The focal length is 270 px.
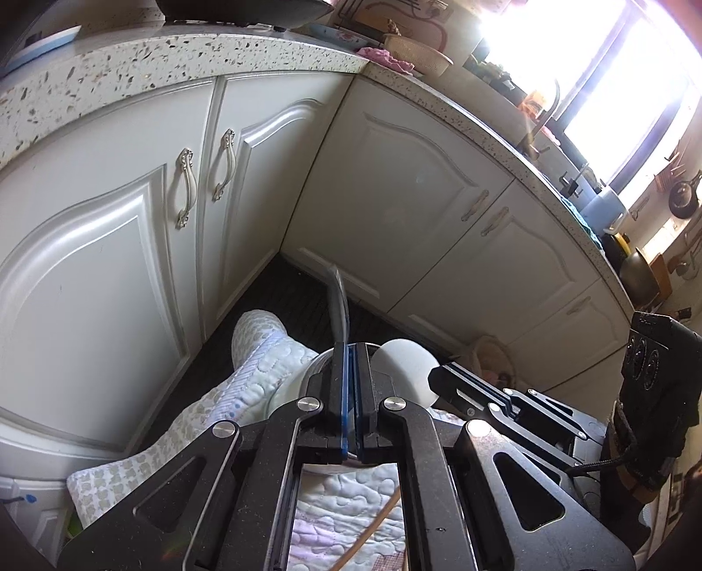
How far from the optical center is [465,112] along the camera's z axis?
1.598ft

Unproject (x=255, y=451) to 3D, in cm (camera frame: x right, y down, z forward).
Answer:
(-2.6, 4.7, 6.4)

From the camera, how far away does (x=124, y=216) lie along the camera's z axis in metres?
0.181

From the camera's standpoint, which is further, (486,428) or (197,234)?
(197,234)

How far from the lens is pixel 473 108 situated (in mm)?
835

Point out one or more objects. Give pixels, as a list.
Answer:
- spoon (338, 303)

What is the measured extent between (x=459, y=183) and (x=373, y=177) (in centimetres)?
22.4

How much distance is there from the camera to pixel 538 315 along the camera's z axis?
75.7cm

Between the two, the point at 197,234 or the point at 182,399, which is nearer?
the point at 197,234

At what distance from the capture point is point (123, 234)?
0.190 metres

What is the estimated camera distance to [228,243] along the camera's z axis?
48.2 centimetres

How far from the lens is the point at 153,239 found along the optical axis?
24.5 centimetres

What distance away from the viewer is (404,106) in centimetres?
50.8

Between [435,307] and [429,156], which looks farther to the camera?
[435,307]

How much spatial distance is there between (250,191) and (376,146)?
0.344m

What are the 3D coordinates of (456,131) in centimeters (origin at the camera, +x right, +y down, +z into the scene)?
(25.0, -35.5, 50.6)

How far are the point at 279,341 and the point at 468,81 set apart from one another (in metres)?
1.154

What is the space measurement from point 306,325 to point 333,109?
0.655 meters
